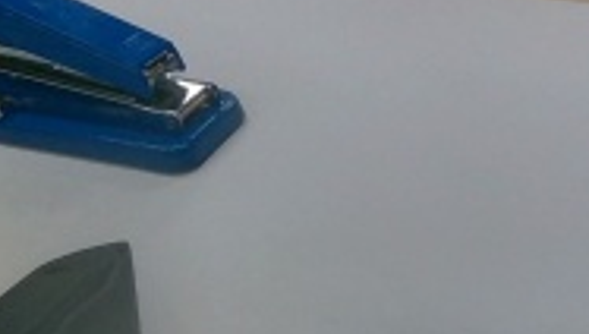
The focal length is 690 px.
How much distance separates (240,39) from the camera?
360 mm

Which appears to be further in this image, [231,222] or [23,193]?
[23,193]

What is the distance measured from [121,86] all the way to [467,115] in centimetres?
13.7

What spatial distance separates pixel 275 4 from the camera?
0.393m

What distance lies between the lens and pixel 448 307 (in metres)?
0.196

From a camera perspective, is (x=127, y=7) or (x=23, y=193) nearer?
(x=23, y=193)

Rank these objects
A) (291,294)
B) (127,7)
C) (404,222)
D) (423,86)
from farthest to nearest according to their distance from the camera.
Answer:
1. (127,7)
2. (423,86)
3. (404,222)
4. (291,294)

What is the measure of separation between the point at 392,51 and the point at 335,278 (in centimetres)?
15.6

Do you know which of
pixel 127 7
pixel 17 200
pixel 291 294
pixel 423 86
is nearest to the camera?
pixel 291 294

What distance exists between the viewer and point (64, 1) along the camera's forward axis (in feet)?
0.938

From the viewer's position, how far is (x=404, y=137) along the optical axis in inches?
10.71

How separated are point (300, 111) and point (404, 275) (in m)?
0.108

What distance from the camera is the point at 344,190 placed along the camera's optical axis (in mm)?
248

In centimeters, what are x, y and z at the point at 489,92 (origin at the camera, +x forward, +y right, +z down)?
(29.4, 8.5, -3.2)

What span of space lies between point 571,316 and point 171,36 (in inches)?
10.14

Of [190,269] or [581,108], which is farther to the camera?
[581,108]

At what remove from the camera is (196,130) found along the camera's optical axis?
0.885 ft

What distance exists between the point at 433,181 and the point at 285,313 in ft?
0.261

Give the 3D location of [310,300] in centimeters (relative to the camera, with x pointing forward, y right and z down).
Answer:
(20.5, 0.5, 4.0)

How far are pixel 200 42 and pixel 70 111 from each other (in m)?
0.094

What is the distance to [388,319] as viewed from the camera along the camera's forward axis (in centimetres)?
19.5

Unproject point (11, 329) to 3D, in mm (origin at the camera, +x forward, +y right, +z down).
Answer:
(71, -28, 16)

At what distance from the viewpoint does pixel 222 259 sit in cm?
22.5
